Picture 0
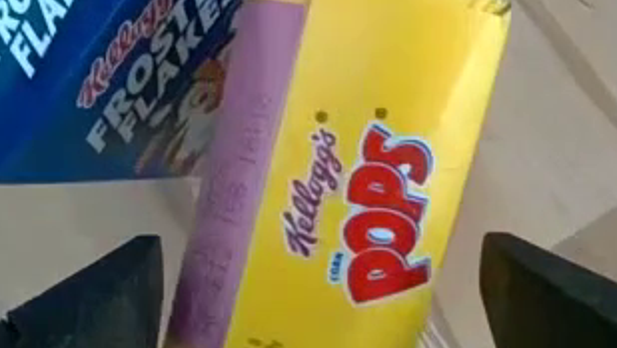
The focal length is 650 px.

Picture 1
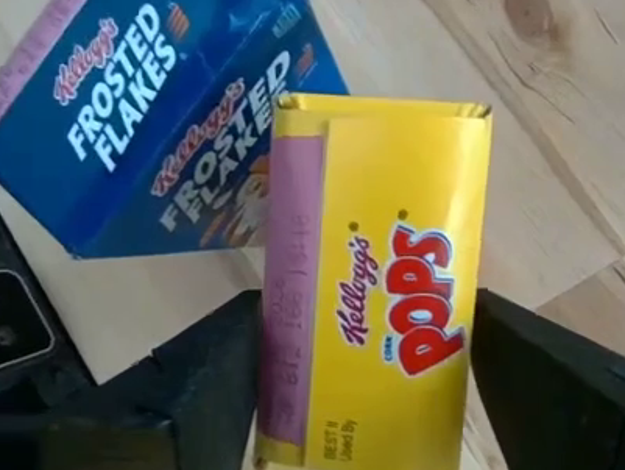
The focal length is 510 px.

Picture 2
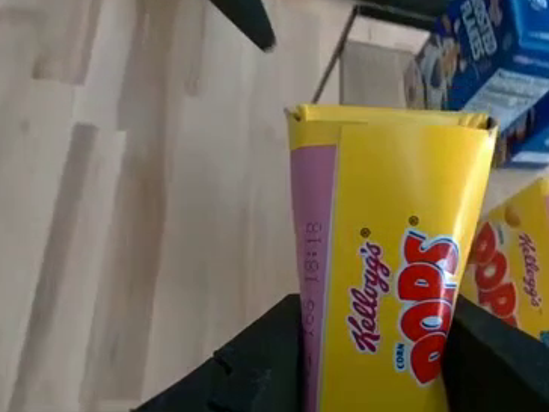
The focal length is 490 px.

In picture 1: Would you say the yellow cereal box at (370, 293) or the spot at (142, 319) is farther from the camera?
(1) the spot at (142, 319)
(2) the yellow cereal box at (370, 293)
1
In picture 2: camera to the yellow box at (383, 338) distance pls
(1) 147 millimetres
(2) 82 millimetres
2
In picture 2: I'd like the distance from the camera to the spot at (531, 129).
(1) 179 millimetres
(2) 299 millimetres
2
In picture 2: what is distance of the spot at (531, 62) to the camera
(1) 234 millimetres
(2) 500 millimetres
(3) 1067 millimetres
1
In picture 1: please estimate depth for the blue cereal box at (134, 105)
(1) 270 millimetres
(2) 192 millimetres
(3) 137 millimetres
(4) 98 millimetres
4
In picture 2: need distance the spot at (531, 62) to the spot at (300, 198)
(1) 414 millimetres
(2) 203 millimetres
2
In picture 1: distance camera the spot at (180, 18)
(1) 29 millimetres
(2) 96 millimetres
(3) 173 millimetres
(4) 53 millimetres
2
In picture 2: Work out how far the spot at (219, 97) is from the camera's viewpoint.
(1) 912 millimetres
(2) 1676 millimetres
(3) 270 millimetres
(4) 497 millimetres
4
